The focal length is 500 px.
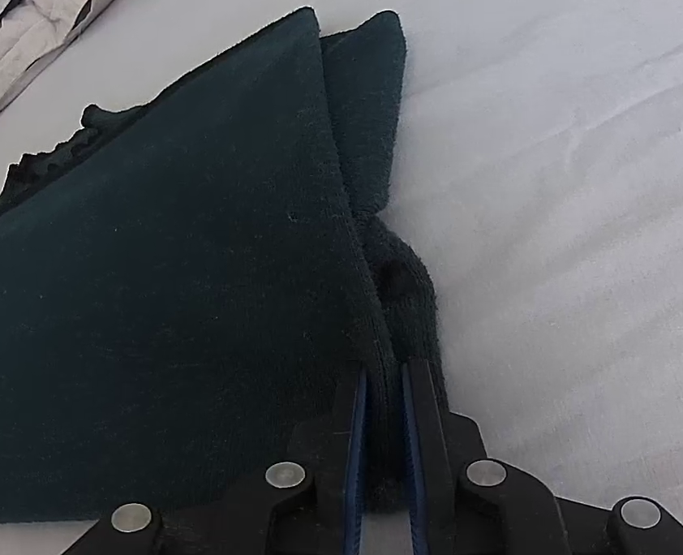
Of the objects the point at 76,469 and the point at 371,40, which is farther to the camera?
the point at 371,40

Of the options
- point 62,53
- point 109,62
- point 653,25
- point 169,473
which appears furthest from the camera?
point 62,53

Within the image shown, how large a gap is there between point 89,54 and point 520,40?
1.800 feet

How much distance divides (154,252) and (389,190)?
0.301 feet

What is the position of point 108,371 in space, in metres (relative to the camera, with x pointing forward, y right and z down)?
(0.168, -0.085, 0.034)

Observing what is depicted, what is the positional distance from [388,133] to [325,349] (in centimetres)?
8.8

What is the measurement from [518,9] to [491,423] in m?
0.207

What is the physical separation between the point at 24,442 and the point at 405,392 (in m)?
0.160

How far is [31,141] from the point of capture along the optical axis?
17.58 inches

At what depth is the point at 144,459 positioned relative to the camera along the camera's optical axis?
5.81 inches

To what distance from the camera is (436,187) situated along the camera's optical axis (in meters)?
0.174

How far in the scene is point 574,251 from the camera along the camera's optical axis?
0.136 meters

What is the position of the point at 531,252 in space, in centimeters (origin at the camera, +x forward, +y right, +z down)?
(14.3, 5.6, -0.7)

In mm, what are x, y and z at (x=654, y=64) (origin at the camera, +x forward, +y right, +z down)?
(162, 124, -85)

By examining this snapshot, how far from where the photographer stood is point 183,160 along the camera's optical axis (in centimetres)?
20.7

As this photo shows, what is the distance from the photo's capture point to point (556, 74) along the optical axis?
18.2cm

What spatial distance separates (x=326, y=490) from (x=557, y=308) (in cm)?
8.4

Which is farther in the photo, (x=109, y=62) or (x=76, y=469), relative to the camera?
(x=109, y=62)

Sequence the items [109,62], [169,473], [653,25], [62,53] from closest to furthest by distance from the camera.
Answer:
[169,473] → [653,25] → [109,62] → [62,53]

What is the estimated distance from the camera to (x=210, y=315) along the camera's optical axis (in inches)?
6.37

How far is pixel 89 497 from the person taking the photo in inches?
5.83

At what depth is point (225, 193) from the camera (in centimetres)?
18.7

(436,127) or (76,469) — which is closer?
(76,469)
